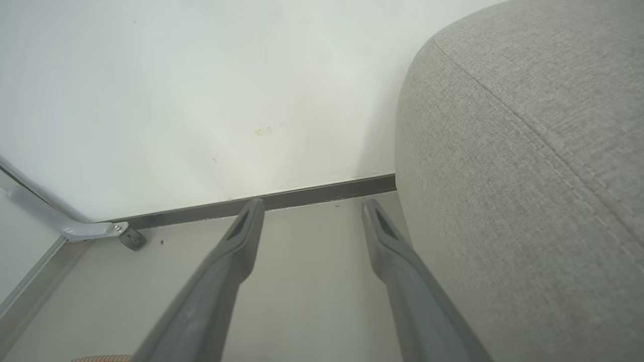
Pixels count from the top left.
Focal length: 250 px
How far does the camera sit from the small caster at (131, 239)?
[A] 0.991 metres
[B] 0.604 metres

B

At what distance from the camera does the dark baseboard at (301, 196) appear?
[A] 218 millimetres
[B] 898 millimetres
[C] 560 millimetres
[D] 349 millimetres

C

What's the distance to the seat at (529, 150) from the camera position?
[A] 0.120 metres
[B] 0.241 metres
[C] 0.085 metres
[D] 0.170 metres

A

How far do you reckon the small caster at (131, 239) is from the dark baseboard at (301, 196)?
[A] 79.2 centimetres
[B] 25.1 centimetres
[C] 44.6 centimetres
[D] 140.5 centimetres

C

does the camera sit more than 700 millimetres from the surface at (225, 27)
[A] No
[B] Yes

A

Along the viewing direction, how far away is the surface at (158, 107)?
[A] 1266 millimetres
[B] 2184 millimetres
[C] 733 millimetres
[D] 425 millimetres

D

